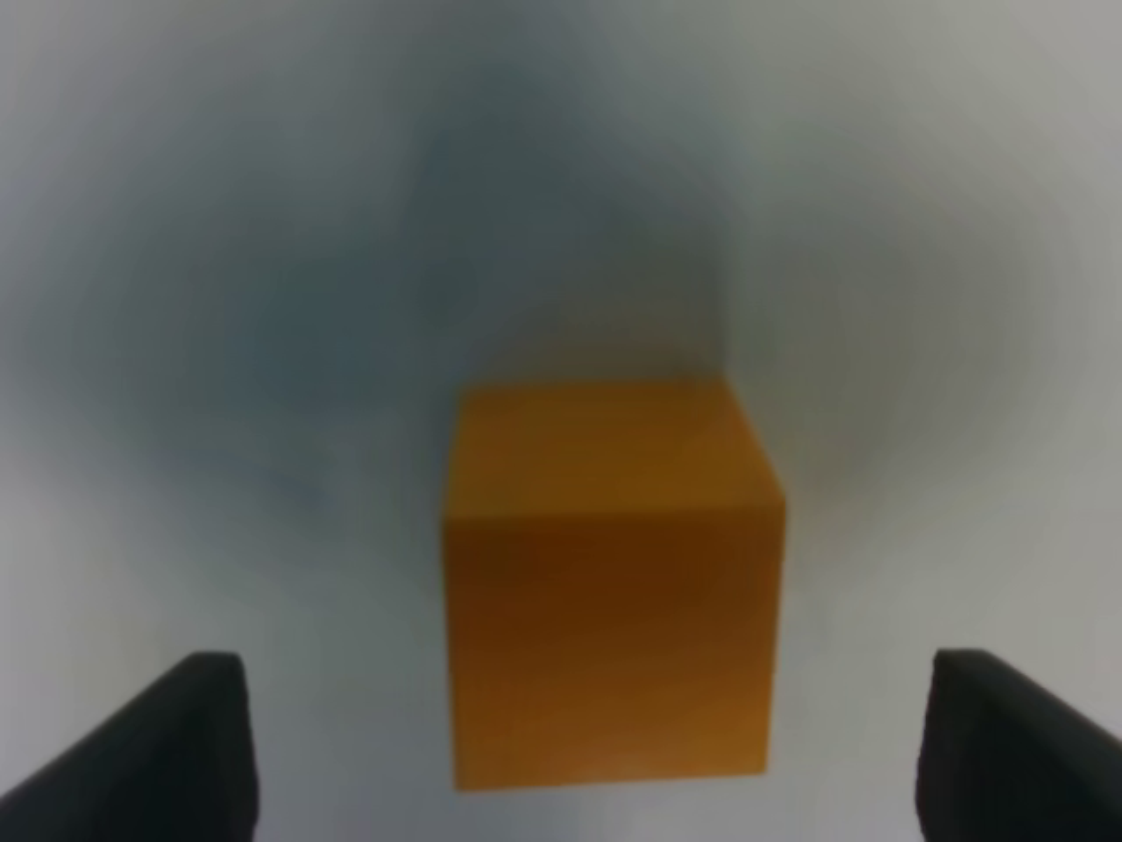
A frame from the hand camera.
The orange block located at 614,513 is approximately 4cm in width.
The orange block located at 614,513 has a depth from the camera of 12cm.
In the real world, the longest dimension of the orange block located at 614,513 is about 6cm.
